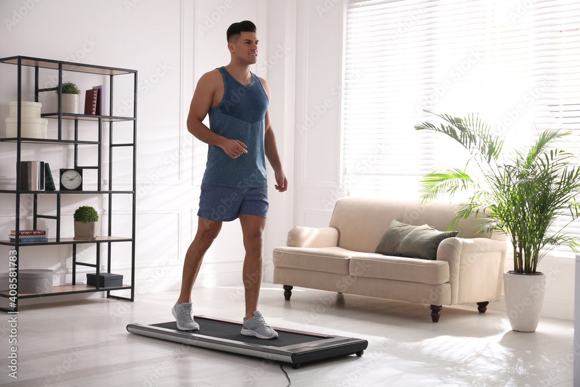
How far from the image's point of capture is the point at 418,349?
12.2 feet

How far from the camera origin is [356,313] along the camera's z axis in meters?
4.91

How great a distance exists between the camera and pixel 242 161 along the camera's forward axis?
3.56 meters

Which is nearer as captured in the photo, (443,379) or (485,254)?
(443,379)

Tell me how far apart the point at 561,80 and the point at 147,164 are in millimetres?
3561

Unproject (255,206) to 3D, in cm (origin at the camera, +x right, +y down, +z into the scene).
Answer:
(-19, 7, 355)

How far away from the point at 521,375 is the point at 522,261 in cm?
170

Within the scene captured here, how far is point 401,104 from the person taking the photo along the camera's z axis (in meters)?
6.02

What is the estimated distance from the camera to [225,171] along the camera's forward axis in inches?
139

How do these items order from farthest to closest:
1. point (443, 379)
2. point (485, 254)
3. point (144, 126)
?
point (144, 126)
point (485, 254)
point (443, 379)

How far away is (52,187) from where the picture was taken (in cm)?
499

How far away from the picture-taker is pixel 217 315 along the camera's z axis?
476cm

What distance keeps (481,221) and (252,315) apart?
7.68 ft

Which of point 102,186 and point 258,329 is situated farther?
point 102,186

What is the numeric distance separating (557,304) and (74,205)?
12.9 ft

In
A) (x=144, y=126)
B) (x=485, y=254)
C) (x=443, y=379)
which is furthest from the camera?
(x=144, y=126)

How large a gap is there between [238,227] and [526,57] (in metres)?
3.21

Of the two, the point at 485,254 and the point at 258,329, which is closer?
the point at 258,329

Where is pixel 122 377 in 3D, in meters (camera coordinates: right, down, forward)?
(-0.77, 0.84, 2.99)

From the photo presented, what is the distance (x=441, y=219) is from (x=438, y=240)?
0.44m

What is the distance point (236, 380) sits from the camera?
2.95m

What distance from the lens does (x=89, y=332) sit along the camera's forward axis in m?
4.08

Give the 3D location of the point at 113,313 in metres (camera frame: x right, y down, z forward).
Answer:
(-1.29, 0.88, 4.79)
